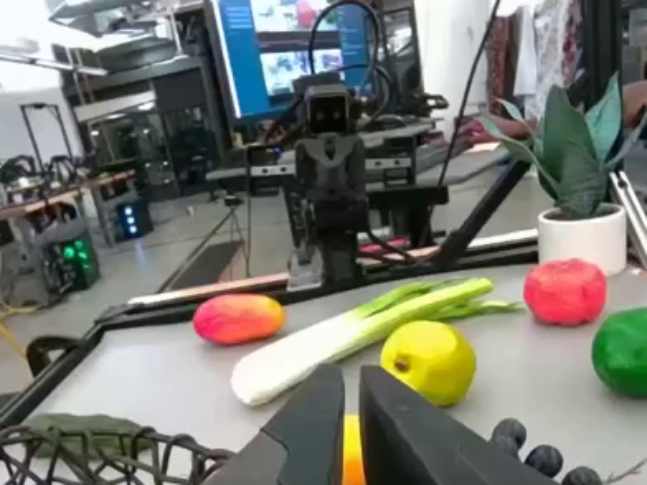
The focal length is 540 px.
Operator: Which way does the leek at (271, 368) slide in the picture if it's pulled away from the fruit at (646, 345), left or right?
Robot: left
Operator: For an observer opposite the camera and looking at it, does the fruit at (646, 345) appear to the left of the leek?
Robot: yes
